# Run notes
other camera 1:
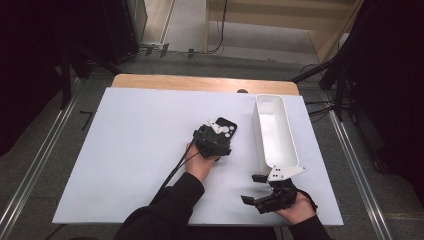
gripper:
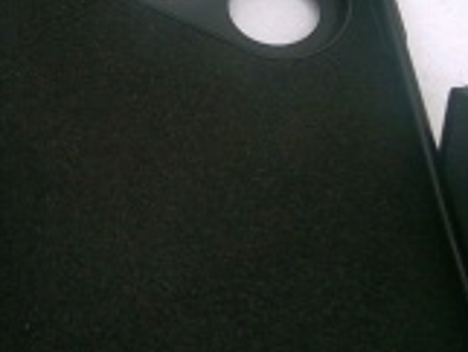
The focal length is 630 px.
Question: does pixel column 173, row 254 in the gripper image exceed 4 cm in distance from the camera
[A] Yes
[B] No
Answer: A

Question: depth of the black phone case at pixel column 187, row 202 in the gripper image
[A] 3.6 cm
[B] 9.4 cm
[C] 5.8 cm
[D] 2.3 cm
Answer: B

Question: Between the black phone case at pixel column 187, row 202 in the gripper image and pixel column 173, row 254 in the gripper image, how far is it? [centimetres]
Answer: 0.8 cm.

